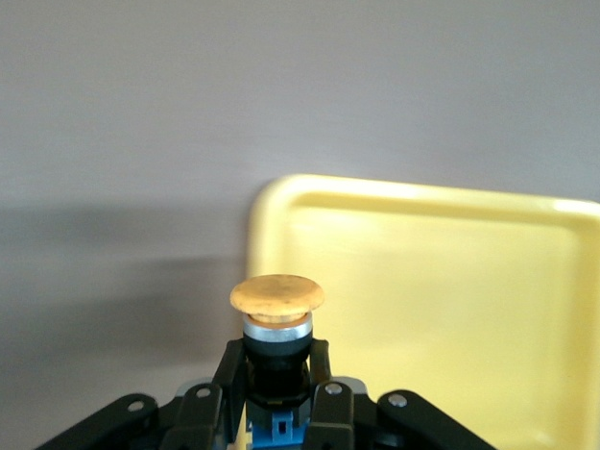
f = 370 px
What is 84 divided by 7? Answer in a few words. It's 12
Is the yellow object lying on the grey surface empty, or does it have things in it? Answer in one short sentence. The part of it that I can see is empty.
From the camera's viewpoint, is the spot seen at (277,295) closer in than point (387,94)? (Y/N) Y
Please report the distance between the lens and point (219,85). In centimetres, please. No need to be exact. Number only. 28
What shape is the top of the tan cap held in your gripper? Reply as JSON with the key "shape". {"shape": "round"}
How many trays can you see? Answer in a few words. One tray
